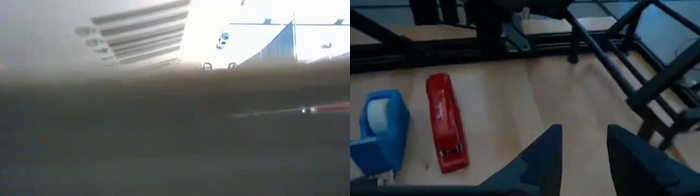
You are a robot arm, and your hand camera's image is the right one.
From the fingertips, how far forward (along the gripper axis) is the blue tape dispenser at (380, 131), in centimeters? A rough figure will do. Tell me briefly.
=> 19 centimetres in the pointing direction.
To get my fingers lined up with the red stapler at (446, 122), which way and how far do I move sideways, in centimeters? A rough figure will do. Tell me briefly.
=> From here, 17 centimetres left.
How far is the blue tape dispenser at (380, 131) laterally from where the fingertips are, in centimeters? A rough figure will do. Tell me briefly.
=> 25 centimetres left, approximately.
